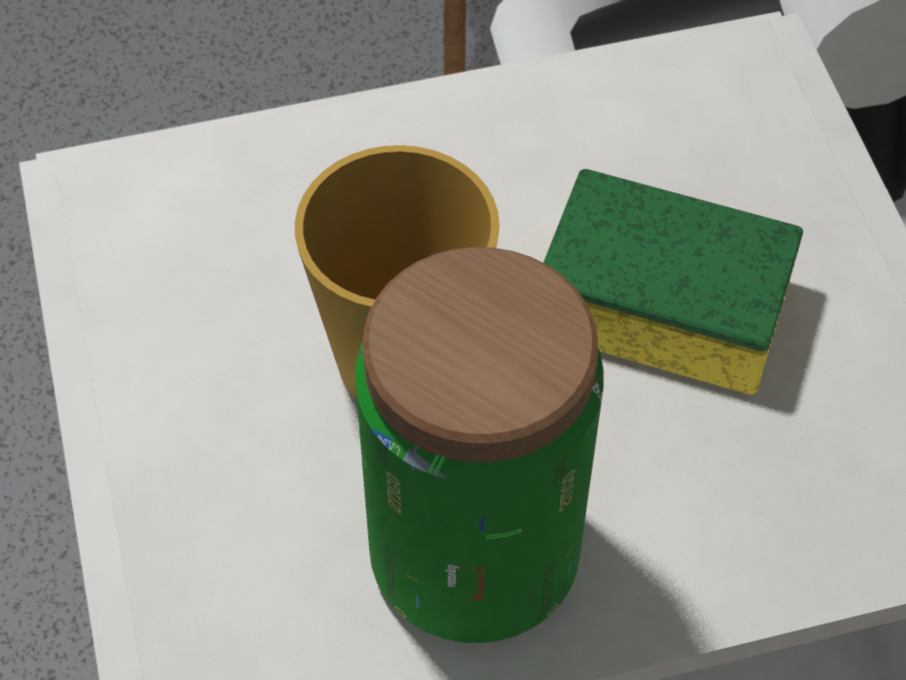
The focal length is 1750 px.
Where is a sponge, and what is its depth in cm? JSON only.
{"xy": [676, 277], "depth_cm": 66.4}
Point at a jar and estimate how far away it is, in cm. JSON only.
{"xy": [478, 440], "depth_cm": 50.5}
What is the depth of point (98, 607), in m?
0.629
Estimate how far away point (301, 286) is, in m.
0.708
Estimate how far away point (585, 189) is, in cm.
68.8
